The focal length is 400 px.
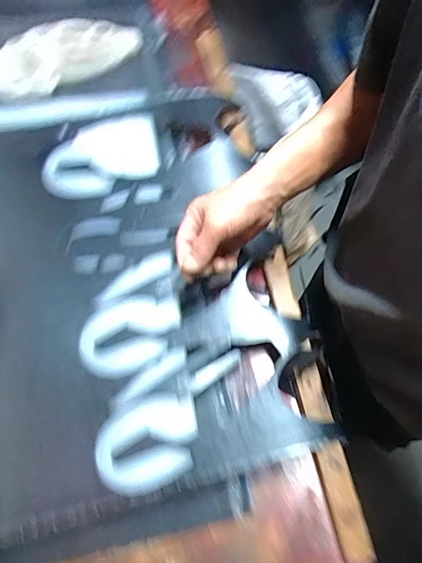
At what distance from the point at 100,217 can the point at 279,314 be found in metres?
0.29

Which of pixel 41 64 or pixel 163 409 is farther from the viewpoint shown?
pixel 41 64

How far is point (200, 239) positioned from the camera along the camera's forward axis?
1.546 ft

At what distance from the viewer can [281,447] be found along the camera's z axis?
0.46 metres

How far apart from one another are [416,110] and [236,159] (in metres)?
0.42

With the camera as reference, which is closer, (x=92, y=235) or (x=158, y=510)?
(x=158, y=510)

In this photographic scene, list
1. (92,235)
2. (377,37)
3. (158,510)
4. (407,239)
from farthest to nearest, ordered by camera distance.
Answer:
(92,235) → (158,510) → (377,37) → (407,239)

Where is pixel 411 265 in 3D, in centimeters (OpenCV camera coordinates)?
(16.0, -1.2, 30.3)

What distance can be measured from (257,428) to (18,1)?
922 mm

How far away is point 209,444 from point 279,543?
0.480ft

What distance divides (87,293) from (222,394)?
0.23 meters

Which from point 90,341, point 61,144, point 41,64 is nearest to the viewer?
point 90,341

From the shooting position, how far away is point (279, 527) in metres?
0.45

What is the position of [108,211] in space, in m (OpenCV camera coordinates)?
(-0.142, -0.096, 0.630)

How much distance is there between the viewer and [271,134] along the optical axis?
126.7 cm

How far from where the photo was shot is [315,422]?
469 mm

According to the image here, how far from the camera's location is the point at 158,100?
698 millimetres

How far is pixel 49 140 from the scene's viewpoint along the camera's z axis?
68.9 centimetres

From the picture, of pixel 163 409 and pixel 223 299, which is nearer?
pixel 163 409

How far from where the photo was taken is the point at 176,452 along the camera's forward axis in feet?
1.52

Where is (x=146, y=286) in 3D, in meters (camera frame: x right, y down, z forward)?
(-0.083, 0.010, 0.575)

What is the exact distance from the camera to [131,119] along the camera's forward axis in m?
0.72

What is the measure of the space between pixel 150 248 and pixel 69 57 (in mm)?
417
